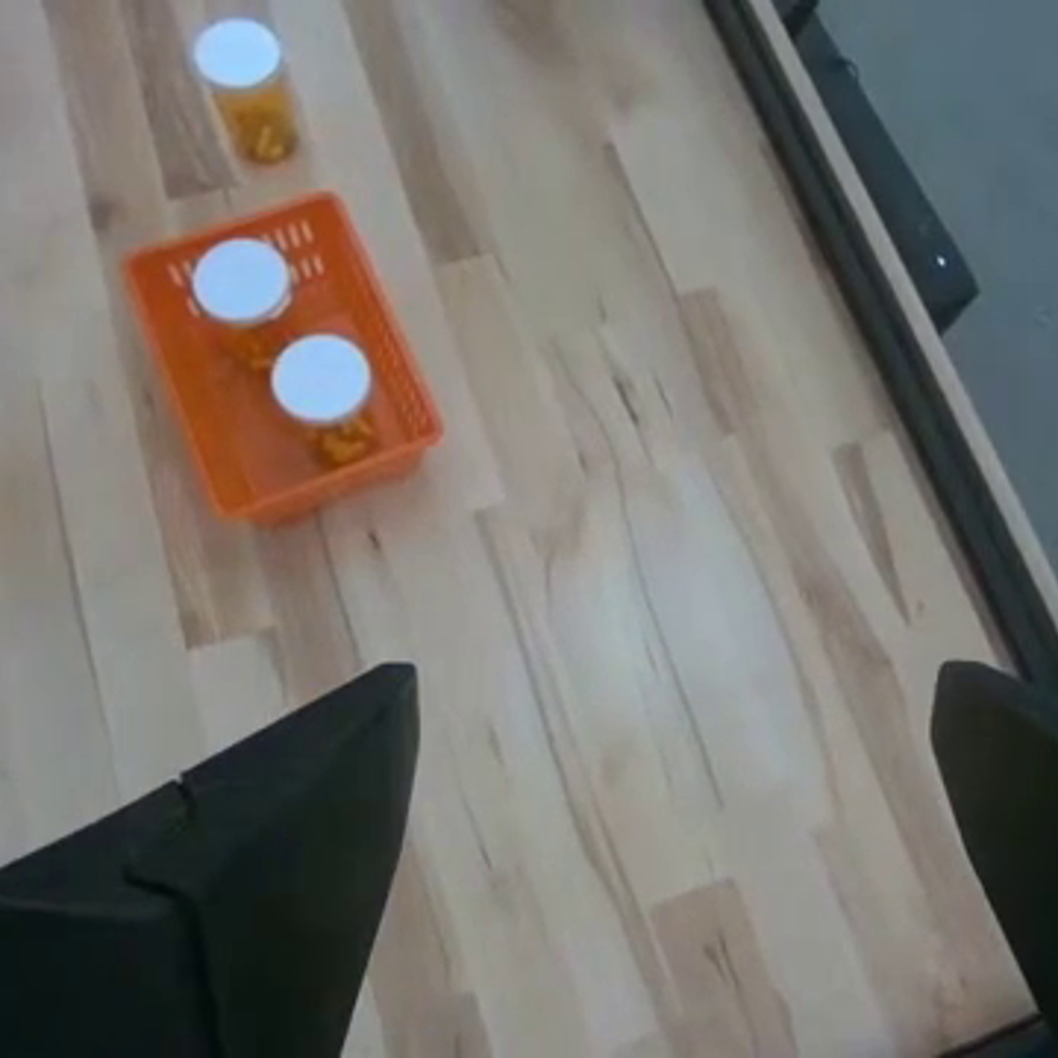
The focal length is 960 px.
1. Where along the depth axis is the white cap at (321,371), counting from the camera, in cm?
44.5 centimeters
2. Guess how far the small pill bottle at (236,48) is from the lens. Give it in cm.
50.2 centimeters
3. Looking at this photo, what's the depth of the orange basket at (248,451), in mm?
502 millimeters
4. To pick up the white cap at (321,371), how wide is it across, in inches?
1.8 inches
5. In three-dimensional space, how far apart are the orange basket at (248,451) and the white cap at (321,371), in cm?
8.5 centimeters
